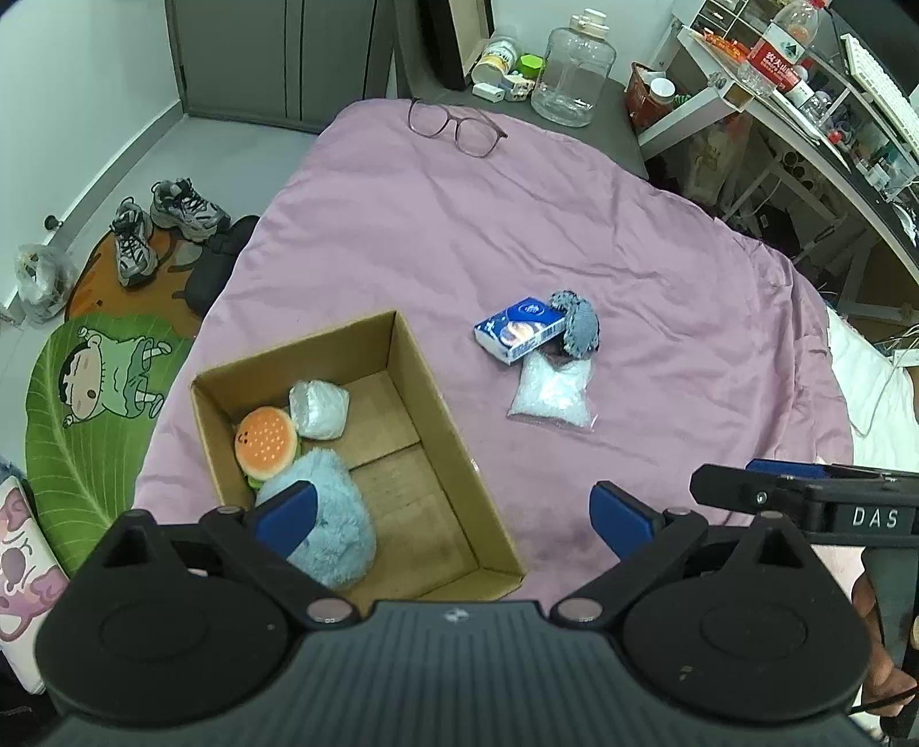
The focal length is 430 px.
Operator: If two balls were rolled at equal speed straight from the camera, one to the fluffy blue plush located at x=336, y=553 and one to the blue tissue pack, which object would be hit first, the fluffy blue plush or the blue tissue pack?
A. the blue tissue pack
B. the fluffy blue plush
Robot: B
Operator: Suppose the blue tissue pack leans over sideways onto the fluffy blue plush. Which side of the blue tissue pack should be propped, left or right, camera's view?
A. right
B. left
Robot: B
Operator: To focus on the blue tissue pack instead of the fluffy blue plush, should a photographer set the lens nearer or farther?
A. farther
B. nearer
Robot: A
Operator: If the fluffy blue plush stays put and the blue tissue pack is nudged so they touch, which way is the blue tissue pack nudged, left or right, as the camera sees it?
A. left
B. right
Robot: A
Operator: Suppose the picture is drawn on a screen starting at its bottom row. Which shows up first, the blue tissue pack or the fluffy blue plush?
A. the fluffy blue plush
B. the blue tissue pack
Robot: A
